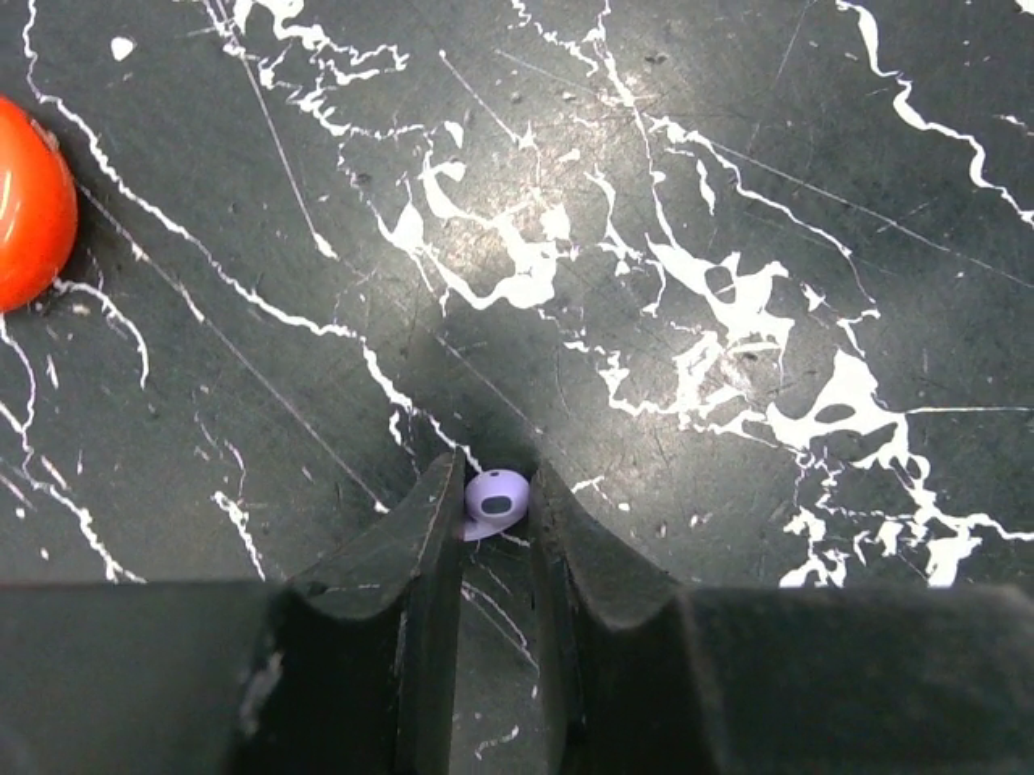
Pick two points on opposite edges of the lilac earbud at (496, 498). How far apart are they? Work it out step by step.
Real size ≈ 1.5 cm
Opposite edges: (496, 470), (496, 533)
Apparent size = 533 − 470 = 63 px
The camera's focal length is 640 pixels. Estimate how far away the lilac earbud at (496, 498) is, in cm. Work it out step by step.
Distance from the camera = focal length × real size / apparent size = 640 × 1.5 / 63 = 15.2 cm
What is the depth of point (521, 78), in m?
0.14
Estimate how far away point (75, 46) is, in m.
0.14
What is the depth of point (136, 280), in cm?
14.4
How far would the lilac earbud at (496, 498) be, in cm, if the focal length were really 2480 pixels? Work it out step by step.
Distance from the camera = focal length × real size / apparent size = 2480 × 1.5 / 63 = 59.0 cm
